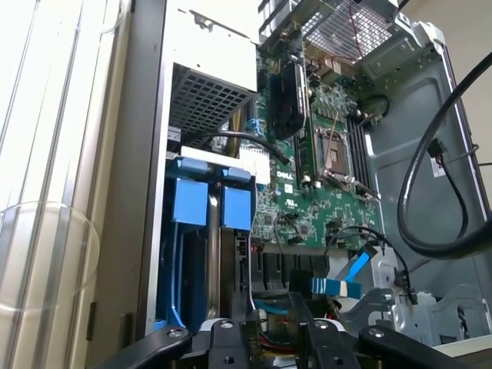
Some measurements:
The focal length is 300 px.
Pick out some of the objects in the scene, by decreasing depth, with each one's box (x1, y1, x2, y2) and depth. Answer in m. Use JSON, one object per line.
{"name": "black cable", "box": [324, 225, 412, 300], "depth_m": 0.461}
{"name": "green motherboard", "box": [251, 91, 381, 250], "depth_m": 0.428}
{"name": "black cable", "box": [436, 158, 469, 240], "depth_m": 0.374}
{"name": "black cable", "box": [180, 131, 290, 165], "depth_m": 0.292}

